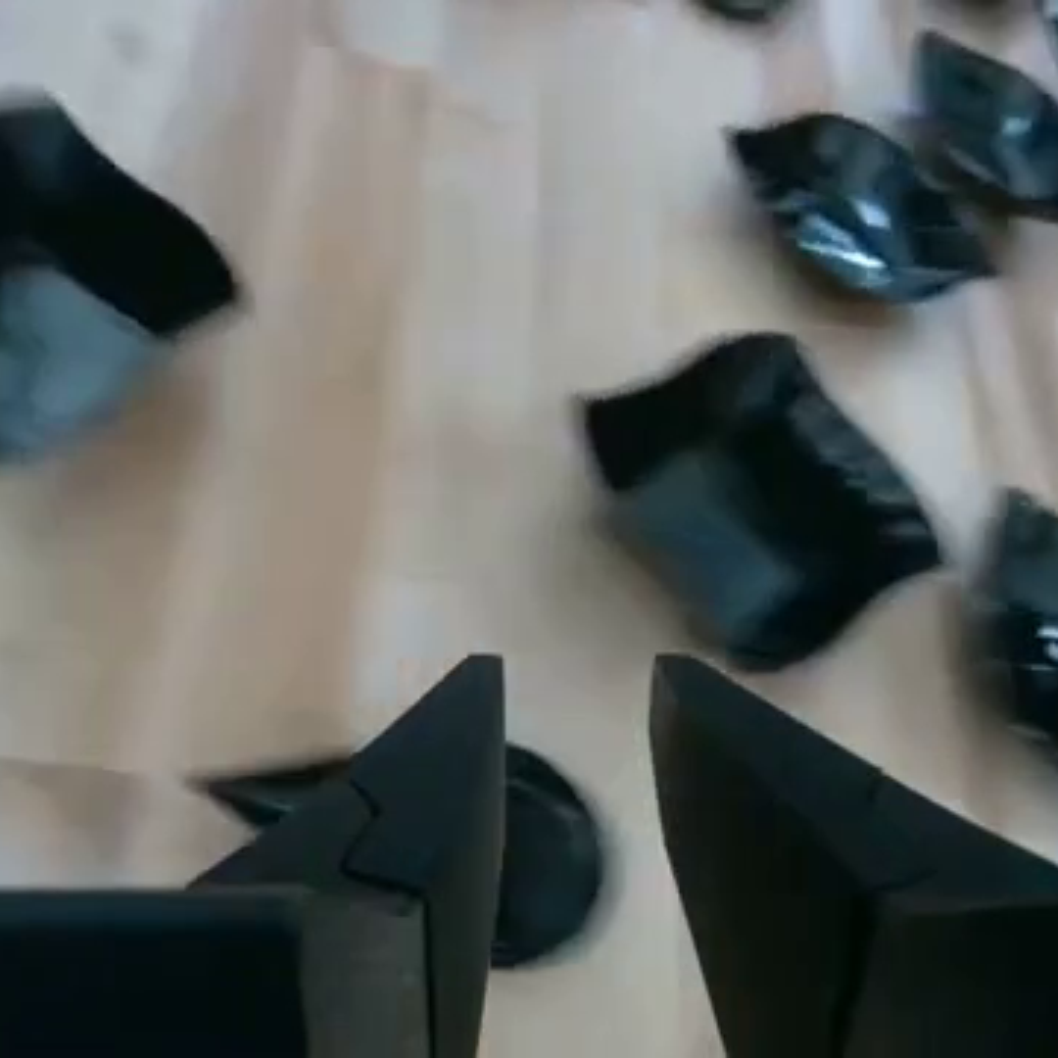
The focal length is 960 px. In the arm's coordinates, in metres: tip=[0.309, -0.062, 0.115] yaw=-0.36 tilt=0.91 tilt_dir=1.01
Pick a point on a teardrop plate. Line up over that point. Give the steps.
Teardrop plate: at (545, 853)
Where the gripper would land: (408, 896)
Offset right in the image: about 0.032 m
Offset up in the image: about 0.011 m
Image right, in the arm's axes = (cos(yaw), sin(yaw)) = (cos(-0.36), sin(-0.36)) = (0.936, -0.352)
Image up, in the arm's axes = (-sin(yaw), cos(yaw)) = (0.352, 0.936)
Move = offset right * image right + offset up * image up = 0.032 * (0.936, -0.352) + 0.011 * (0.352, 0.936) = (0.034, -0.001) m
Goal = tip + move = (0.309, -0.062) + (0.034, -0.001) = (0.343, -0.063) m
Length of the move = sqrt(0.034^2 + (-0.001)^2) = 0.034 m
Lined up before moving (within 0.02 m)? 0.034 >= 0.02, so no
